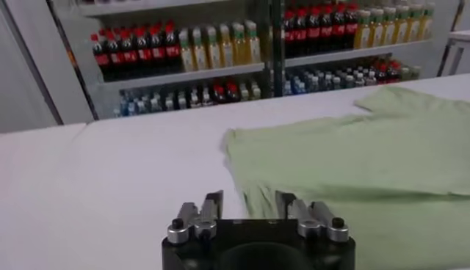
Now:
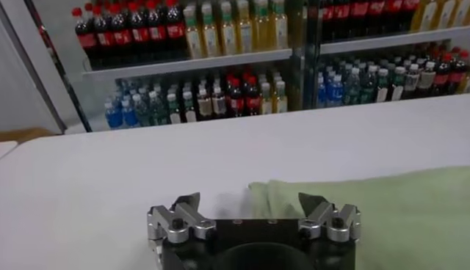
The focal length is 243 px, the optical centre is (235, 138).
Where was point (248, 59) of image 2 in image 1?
[230, 71]
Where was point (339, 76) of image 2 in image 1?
[303, 83]
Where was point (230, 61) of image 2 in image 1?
[216, 73]
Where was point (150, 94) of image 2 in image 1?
[152, 101]
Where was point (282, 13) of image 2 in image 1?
[255, 36]
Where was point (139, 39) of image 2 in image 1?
[143, 57]
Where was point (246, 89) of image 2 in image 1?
[229, 95]
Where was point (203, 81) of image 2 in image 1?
[194, 89]
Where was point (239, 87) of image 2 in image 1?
[224, 94]
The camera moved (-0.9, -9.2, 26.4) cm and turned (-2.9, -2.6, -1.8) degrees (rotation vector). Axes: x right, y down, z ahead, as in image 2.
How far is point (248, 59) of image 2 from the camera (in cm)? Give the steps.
Same point in image 1: (230, 71)
Lens distortion: small
With the camera's turn undone = (230, 71) rotated by (2.9, 2.6, 1.8) degrees = (243, 58)
Disparity in x = 243 - 248 = -5 px, too small to triangulate
Depth ≈ 102.3 cm
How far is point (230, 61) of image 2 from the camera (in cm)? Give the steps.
Same point in image 1: (216, 73)
Lens distortion: small
With the camera's turn undone = (216, 73) rotated by (2.9, 2.6, 1.8) degrees = (229, 59)
Disparity in y = 59 - 61 = -2 px, too small to triangulate
Depth ≈ 102.4 cm
